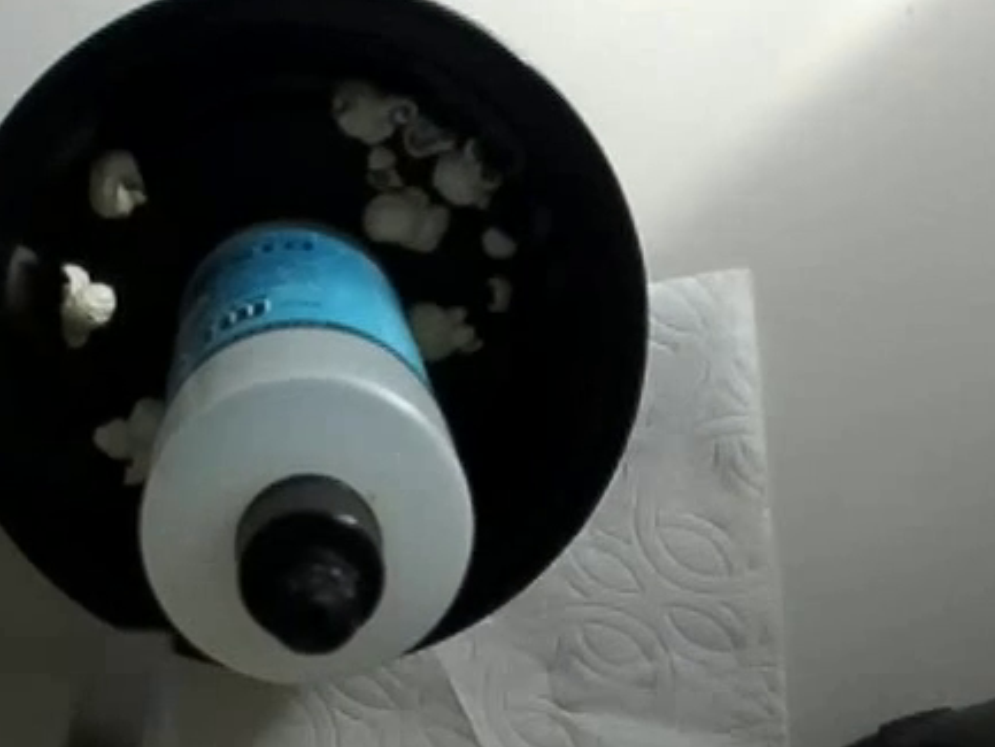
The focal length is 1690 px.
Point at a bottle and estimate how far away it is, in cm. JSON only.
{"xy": [304, 516], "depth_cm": 29.2}
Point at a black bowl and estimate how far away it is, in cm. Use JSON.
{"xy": [191, 86], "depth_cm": 44.5}
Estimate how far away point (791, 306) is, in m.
0.487
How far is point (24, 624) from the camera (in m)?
0.516
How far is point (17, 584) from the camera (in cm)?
51.2
